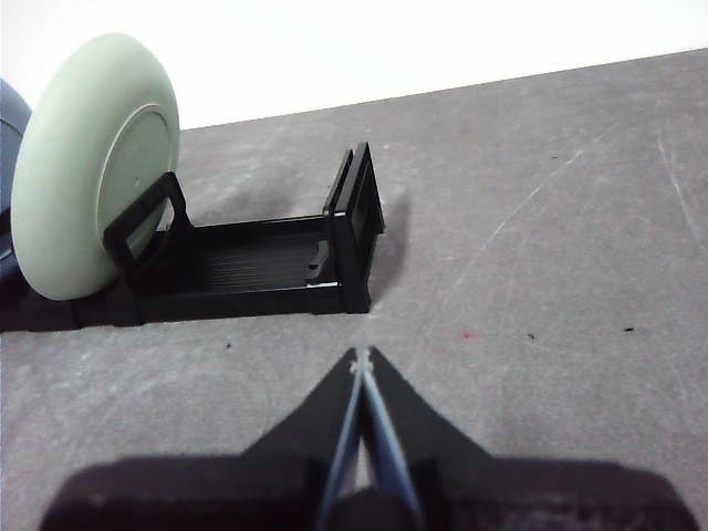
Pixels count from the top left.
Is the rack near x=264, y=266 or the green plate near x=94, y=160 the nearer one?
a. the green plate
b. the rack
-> a
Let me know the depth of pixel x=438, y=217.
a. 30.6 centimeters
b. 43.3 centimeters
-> b
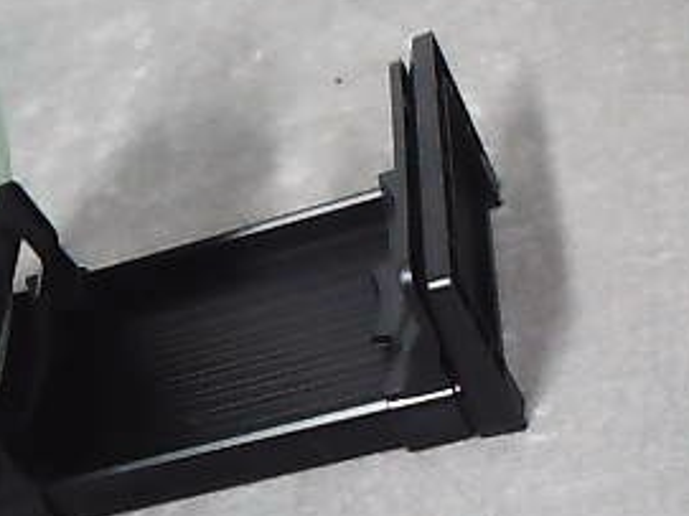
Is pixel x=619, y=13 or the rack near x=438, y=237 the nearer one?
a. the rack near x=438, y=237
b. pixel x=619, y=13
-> a
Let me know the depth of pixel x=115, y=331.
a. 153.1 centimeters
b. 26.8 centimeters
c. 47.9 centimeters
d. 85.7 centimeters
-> c
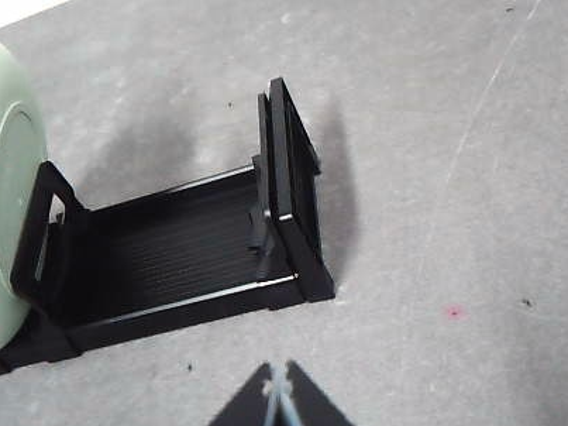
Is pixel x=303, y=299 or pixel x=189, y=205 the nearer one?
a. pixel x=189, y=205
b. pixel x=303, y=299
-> b
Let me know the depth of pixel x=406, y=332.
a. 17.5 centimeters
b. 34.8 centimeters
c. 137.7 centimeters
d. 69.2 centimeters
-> b
